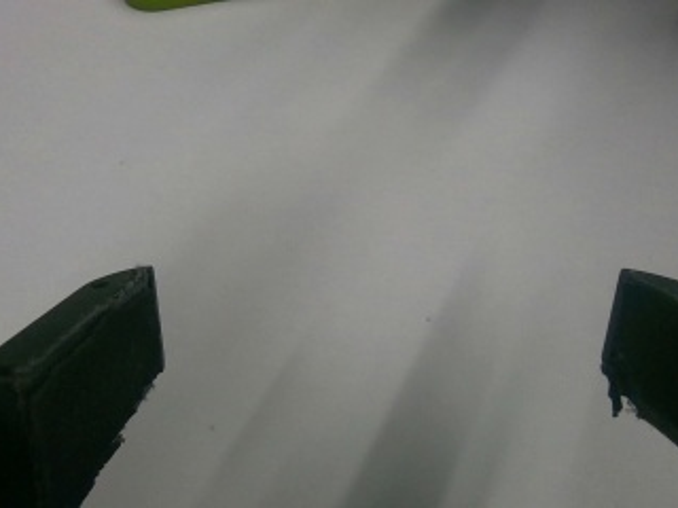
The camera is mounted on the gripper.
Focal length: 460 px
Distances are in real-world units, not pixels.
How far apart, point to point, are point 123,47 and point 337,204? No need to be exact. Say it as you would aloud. one hundred twenty-eight millimetres
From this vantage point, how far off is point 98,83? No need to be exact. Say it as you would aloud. one hundred ninety-five millimetres
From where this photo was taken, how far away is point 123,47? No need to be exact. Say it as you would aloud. two hundred eight millimetres
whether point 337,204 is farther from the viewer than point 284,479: yep
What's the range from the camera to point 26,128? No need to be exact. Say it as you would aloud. one hundred eighty-one millimetres
